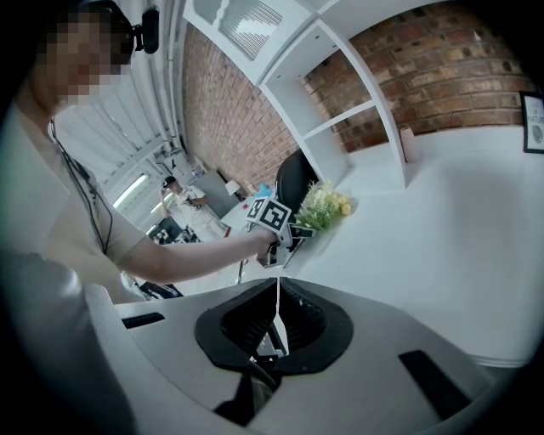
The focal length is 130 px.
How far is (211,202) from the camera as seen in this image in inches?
78.26

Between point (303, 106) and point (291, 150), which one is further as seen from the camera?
point (291, 150)

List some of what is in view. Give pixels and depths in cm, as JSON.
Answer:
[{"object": "flowers", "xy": [325, 204], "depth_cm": 34.5}]

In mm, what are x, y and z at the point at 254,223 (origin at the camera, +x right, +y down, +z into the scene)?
(-56, 16, 294)

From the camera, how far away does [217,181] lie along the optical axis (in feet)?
6.729

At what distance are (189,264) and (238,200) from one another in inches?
83.92

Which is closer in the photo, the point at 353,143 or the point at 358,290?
the point at 358,290

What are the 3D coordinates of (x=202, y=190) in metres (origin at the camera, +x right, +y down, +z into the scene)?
(-1.264, -0.437, 1.929)

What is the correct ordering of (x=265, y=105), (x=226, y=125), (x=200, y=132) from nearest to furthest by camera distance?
(x=265, y=105) < (x=226, y=125) < (x=200, y=132)

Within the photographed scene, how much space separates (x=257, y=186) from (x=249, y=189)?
10.74 inches

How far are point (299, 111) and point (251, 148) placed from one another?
2.680ft

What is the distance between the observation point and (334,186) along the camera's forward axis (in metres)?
0.506

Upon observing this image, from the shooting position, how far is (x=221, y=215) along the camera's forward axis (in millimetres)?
2070

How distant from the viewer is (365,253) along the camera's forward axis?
0.239m

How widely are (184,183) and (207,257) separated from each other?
274.4cm

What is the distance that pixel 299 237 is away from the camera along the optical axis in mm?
320

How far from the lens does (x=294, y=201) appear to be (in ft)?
1.507

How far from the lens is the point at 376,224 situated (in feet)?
0.888
